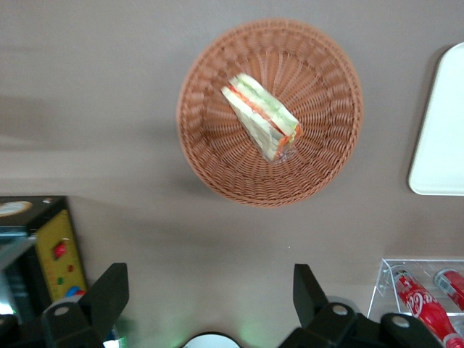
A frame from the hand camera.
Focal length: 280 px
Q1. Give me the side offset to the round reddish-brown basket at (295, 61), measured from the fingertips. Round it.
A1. Close to 4 in right.

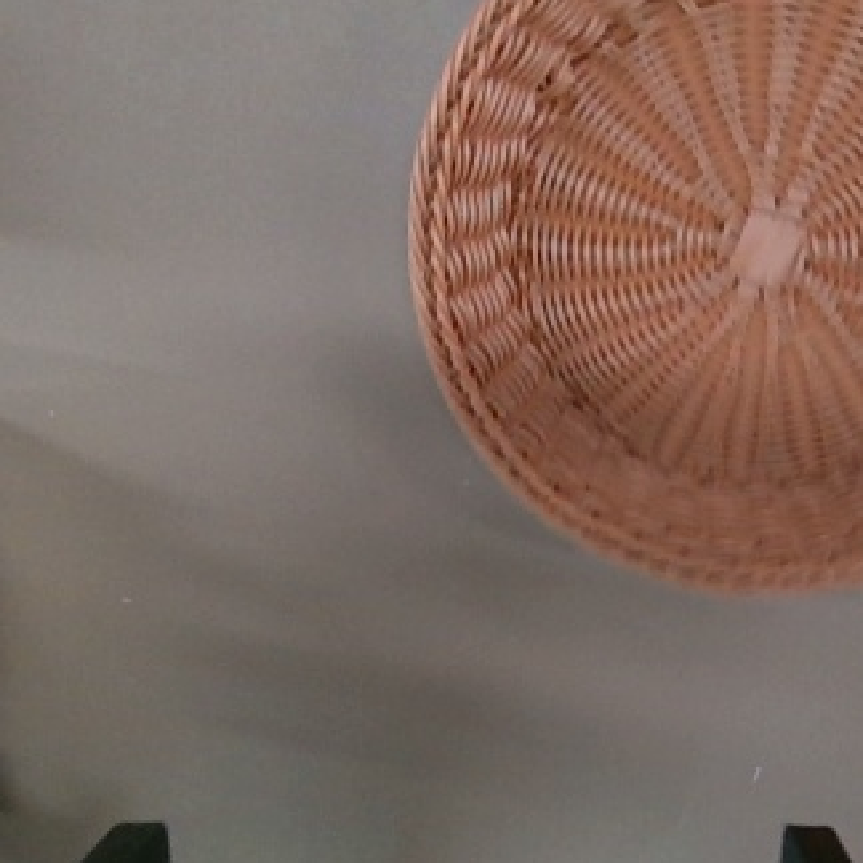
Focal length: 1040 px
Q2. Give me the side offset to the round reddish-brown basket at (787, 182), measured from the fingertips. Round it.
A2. Close to 4 in right.

